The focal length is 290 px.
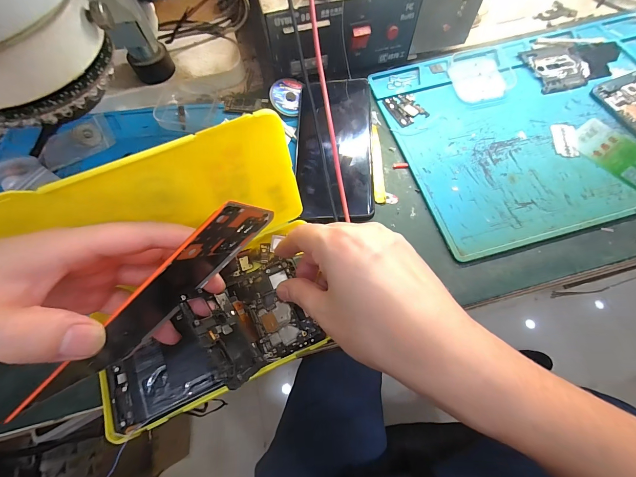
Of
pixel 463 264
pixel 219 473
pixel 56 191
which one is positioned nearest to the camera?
pixel 56 191

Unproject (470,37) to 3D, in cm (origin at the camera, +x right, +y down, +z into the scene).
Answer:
(20.4, -26.8, 38.5)

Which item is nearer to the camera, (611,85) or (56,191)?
(56,191)

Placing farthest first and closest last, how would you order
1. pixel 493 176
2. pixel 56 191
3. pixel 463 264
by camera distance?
pixel 493 176, pixel 463 264, pixel 56 191

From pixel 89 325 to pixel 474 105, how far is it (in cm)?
39.5

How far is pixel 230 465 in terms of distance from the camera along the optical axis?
34.66 inches

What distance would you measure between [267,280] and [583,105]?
1.292 feet

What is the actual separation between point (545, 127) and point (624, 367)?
1091 mm

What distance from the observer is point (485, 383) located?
12.8 centimetres

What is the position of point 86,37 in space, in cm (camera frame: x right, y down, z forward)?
(-11.9, -10.4, 14.9)

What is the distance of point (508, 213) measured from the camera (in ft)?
0.89

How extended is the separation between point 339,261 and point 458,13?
35.3 cm

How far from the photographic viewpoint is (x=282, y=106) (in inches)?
12.77

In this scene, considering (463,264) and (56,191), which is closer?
(56,191)

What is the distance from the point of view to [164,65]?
1.092 feet

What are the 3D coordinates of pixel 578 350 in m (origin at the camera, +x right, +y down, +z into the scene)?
(0.875, 0.375, 0.967)

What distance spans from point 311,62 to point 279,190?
0.18m

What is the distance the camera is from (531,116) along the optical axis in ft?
1.05

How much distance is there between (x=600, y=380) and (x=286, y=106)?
4.278 feet

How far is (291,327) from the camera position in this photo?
0.727 ft

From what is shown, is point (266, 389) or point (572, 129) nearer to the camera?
point (572, 129)

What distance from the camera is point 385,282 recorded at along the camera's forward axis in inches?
5.82

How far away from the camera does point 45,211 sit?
0.555 ft
